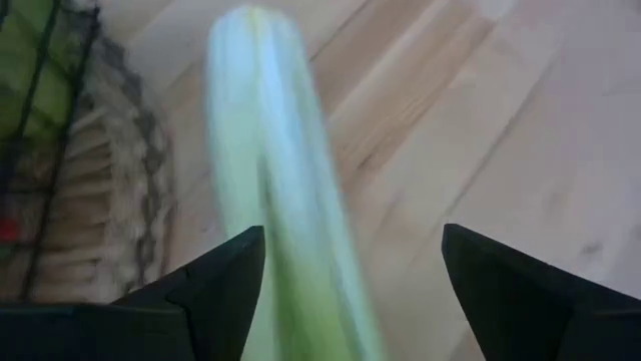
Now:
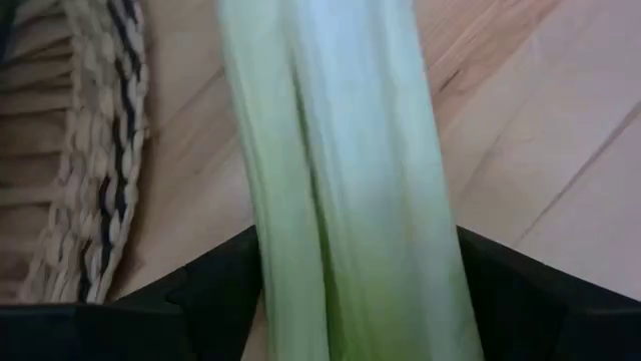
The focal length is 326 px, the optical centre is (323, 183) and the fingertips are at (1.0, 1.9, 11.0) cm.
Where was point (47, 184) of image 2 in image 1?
[98, 246]
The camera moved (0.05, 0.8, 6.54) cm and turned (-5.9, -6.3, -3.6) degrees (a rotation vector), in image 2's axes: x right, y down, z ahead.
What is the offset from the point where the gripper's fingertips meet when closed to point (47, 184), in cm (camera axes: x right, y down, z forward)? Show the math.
In image 1: (98, 246)
Lens distortion: small
With the camera's turn undone = (98, 246) rotated by (5.9, 6.3, 3.6) degrees = (147, 197)
Disparity in x = 147 − 47 = 100 px
Pixels from centre = 147 − 323 = -176 px
Depth = (focal length × move right − pixels from centre × move ahead) ÷ disparity = (326 × 0.05 − (-176) × 6.54) ÷ 100 = (16.3 − (-1151.04)) ÷ 100 = 1167.34 ÷ 100 = 11.7 cm
Right of the camera ≈ -10.1 cm
Down from the camera ≈ 0.0 cm
From the fingertips = (right, down, depth) − fingertips = (-10.1, 0.0, 11.7) − (1.0, 1.9, 11.0) = (-11.1, -1.9, 0.7) cm
Between the fingers? no
